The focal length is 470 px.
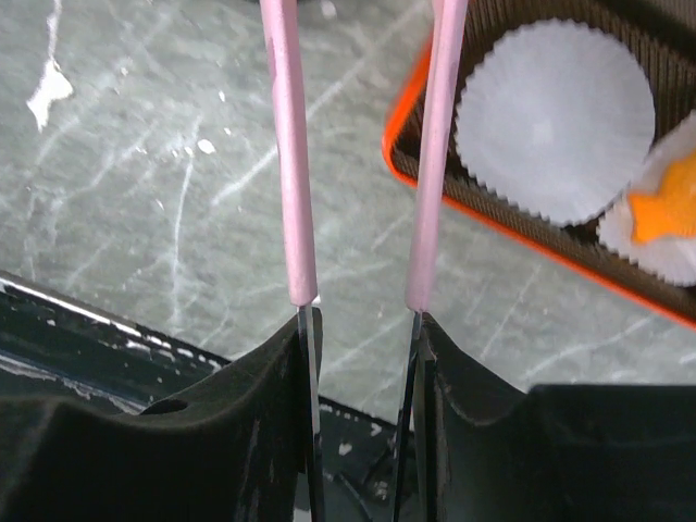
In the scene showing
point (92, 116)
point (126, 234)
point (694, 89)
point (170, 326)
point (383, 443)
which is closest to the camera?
point (694, 89)

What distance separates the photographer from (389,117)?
24.2 cm

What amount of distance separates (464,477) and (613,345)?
0.281 m

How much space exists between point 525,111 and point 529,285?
10.6cm

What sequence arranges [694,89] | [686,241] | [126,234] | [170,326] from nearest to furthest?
[694,89] < [686,241] < [126,234] < [170,326]

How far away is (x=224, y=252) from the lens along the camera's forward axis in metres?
0.289

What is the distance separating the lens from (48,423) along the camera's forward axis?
0.118 ft

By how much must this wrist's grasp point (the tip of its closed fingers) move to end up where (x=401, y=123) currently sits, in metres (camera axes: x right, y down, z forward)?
(0.015, -0.073, 0.037)

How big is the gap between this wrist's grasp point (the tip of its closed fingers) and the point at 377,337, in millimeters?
161

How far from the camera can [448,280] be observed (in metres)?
0.282

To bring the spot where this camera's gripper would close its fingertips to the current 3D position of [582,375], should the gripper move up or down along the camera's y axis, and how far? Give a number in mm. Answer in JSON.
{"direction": "down", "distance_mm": 59}

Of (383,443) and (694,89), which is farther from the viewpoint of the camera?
(383,443)

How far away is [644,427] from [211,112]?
0.253m

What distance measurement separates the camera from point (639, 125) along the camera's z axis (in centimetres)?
21.2

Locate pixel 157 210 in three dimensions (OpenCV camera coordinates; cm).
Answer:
(-10.9, -2.9, 28.0)

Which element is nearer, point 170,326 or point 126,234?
point 126,234

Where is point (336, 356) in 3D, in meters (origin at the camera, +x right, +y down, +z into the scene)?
(-0.007, 0.063, 0.317)

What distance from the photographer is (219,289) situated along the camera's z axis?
0.301 m

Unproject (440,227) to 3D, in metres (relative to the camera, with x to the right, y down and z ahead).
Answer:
(0.053, -0.019, 0.267)

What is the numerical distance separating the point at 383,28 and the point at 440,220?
0.339 ft

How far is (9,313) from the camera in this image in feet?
1.066

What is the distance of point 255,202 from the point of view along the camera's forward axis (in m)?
0.271

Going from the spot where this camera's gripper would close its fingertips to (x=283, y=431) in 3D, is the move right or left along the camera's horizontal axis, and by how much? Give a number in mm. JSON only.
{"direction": "left", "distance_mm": 20}

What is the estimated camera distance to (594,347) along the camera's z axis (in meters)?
0.294

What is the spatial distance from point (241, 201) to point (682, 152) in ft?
0.754

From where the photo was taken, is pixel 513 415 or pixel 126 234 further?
pixel 126 234

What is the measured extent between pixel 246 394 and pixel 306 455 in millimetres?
57
